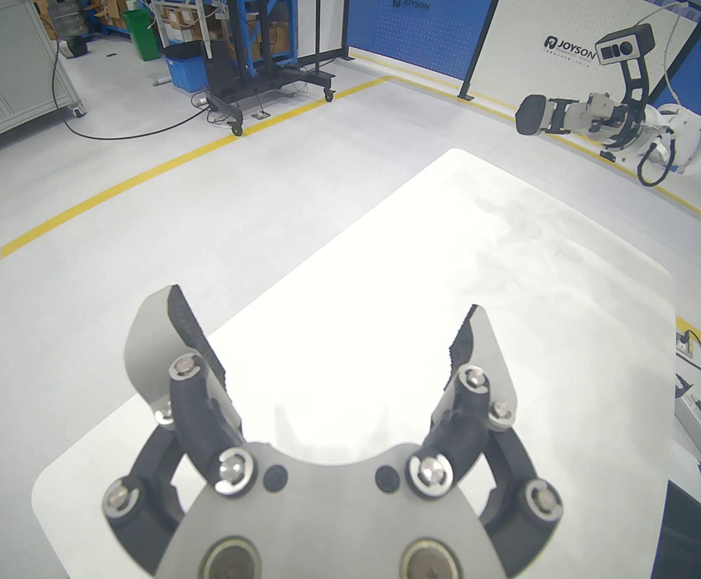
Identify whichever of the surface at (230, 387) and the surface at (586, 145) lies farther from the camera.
the surface at (586, 145)
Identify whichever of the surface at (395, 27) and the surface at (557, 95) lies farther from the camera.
the surface at (395, 27)
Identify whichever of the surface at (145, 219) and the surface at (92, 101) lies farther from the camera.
the surface at (92, 101)
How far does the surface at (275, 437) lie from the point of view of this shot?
about 0.28 meters
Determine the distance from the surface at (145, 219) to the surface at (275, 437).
about 1.47 meters
